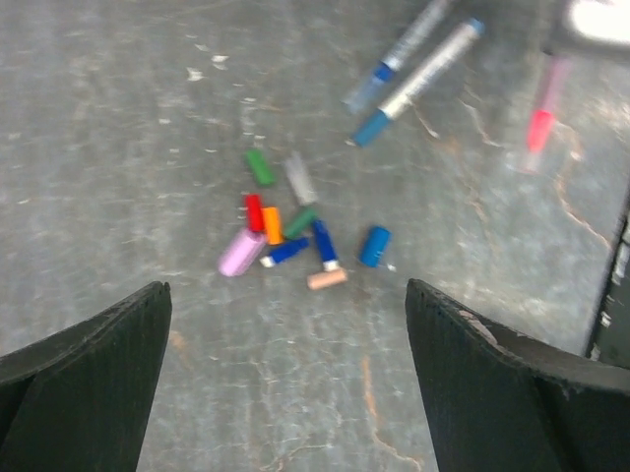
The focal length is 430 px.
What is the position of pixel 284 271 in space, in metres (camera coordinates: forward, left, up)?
(0.360, 0.026, -0.030)

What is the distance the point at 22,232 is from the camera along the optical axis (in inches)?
14.89

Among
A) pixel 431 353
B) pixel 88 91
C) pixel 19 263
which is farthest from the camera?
pixel 19 263

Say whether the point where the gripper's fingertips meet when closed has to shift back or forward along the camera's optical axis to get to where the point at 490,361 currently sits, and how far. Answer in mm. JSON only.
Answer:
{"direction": "back", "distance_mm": 62}

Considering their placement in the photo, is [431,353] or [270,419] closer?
[431,353]

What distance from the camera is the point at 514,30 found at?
0.32m

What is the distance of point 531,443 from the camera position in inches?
2.88

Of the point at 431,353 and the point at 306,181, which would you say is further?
the point at 306,181

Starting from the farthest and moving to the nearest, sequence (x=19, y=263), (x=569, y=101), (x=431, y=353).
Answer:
(x=19, y=263) > (x=569, y=101) > (x=431, y=353)

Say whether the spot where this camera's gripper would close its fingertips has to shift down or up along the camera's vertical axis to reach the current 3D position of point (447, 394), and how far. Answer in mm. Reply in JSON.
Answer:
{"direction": "down", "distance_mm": 22}

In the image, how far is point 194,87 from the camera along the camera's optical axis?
349 millimetres

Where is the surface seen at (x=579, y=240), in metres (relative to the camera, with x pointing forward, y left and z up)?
(0.337, -0.203, -0.003)

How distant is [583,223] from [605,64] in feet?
0.39

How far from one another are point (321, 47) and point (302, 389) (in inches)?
11.27

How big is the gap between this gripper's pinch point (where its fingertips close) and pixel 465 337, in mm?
67

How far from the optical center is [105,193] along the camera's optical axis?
1.203 ft

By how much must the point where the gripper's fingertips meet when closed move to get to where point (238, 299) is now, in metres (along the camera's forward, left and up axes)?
(0.218, 0.056, -0.036)

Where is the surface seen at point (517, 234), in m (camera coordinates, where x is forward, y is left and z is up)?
(0.340, -0.158, 0.001)

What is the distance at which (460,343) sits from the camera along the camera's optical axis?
0.10 metres

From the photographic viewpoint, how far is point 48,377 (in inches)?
2.86

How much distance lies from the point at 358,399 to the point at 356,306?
83 mm

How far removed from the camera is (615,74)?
321 millimetres

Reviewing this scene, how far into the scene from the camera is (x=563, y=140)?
33.0 cm

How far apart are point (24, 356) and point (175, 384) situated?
1.074 feet

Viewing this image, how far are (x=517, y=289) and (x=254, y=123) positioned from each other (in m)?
0.25

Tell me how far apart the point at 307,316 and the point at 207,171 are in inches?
5.88
